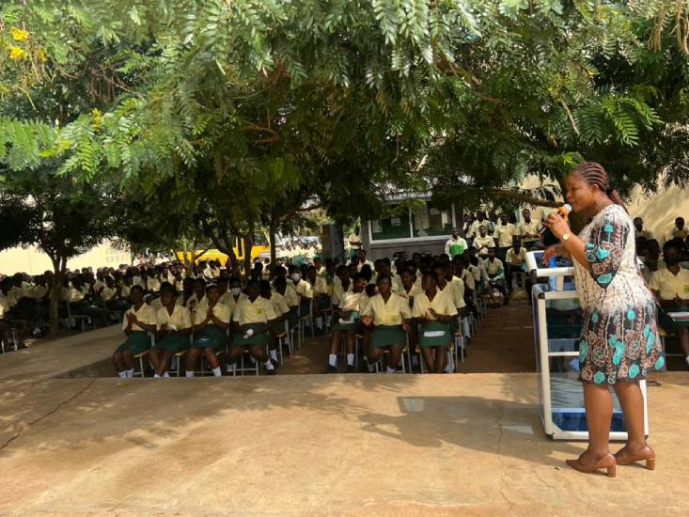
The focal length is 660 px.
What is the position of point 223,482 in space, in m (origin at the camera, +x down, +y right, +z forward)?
(1.32, -0.71, 3.91)

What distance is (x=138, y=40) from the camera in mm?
3709

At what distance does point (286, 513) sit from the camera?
3475mm

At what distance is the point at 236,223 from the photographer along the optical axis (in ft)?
29.4

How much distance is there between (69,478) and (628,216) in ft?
12.0

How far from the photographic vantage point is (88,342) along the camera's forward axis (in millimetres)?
11255

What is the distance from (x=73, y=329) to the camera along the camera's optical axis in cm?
1533

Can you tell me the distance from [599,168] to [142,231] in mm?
11310

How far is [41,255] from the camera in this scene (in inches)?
1400

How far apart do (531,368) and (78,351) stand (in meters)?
6.70

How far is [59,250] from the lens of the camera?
13.6 meters

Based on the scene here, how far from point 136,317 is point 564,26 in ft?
21.0

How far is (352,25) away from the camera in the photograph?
11.0ft

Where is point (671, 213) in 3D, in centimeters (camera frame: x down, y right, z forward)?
(-133, 974, 1965)

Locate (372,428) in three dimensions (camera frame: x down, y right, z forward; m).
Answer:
(1.21, 0.20, 4.72)

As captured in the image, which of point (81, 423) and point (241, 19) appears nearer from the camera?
point (241, 19)

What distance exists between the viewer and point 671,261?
783cm

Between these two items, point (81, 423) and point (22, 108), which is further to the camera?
point (22, 108)

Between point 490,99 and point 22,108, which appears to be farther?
point 22,108

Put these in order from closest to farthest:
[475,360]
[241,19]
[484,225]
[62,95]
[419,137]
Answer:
1. [241,19]
2. [419,137]
3. [62,95]
4. [475,360]
5. [484,225]

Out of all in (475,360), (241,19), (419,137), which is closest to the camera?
(241,19)

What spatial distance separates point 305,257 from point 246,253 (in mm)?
16641

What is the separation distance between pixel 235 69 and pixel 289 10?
0.85m
